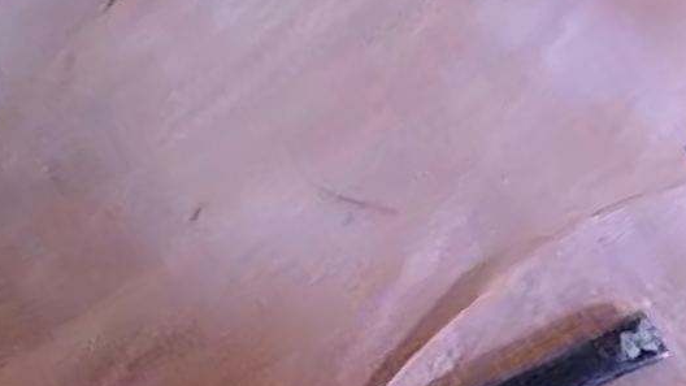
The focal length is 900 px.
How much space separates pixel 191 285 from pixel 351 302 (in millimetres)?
77

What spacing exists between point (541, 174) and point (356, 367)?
0.13 m

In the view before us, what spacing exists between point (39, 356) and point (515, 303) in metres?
0.22

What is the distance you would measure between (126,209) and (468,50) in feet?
0.64

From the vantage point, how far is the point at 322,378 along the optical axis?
1.360 ft

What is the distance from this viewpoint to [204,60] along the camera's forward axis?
47.9cm

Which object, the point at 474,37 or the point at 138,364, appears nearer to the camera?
the point at 138,364

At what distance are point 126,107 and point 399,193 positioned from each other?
0.489 ft

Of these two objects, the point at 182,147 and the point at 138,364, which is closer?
the point at 138,364

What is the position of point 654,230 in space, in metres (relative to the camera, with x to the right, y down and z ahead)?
(0.151, 0.018, 0.436)

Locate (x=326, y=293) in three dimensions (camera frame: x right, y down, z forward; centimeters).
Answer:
(-0.8, 4.8, 42.9)

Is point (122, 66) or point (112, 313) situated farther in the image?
point (122, 66)

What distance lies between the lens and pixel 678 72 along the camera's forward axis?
46.9 centimetres

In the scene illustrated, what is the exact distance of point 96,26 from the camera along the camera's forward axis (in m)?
0.49

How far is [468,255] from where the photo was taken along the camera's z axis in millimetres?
431

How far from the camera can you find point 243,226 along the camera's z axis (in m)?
0.44

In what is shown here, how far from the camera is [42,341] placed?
42.2 centimetres

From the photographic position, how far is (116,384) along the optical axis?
0.41 metres

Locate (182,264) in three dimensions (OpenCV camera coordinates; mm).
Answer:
(-78, 35, 436)

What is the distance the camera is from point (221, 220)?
1.461ft

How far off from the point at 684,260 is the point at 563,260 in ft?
0.19
